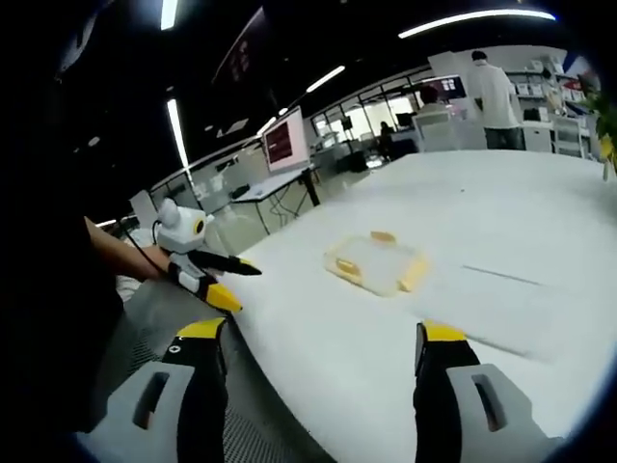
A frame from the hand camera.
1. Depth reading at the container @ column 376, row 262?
roughly 0.341 metres
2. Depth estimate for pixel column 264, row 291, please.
roughly 0.393 metres
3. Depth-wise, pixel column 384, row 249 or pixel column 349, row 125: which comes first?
pixel column 384, row 249
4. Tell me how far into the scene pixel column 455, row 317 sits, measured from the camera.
roughly 0.185 metres
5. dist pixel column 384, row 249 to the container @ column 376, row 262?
roughly 0.041 metres
